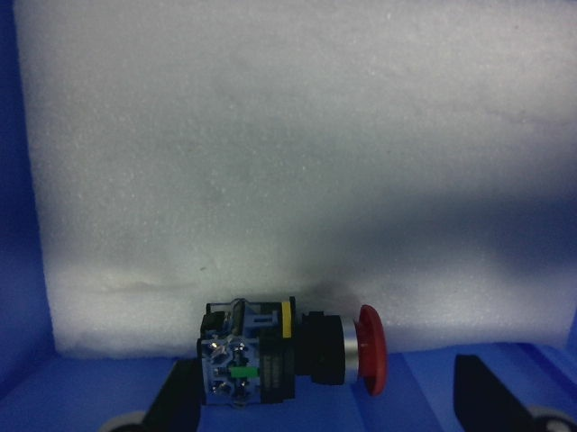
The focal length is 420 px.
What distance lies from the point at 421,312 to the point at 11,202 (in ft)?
0.607

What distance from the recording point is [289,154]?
0.174 m

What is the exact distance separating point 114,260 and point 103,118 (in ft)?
0.199

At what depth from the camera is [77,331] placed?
19.1 cm

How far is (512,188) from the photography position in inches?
7.45

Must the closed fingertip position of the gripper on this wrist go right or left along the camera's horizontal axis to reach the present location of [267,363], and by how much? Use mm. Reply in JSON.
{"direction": "left", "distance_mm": 22}

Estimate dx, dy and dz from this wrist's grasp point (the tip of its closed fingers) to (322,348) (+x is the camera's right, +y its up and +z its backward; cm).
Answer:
(0.1, 0.2, -1.5)

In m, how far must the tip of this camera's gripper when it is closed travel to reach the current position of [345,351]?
0.017

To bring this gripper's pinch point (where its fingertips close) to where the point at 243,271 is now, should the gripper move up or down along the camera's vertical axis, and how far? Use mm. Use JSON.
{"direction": "up", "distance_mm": 33}

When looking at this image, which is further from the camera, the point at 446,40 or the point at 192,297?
the point at 192,297

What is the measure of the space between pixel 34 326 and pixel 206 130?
0.114m

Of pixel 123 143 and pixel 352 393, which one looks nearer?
pixel 123 143

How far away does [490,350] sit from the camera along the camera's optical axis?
0.717ft

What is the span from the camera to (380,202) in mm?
185

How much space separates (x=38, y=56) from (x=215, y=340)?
12.8 centimetres

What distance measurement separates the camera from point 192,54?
0.159 meters

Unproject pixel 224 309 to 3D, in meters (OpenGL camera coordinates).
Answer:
(-0.031, -0.042, -0.190)

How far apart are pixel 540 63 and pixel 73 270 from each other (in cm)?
21.7

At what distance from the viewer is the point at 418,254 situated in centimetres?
19.4

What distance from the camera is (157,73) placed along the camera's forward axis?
0.160 metres

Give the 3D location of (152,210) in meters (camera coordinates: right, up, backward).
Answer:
(-0.058, 0.003, -0.177)

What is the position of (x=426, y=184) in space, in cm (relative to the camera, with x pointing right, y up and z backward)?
(6.0, 1.4, -18.4)

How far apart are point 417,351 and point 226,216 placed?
4.73 inches

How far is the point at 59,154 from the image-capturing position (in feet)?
0.546
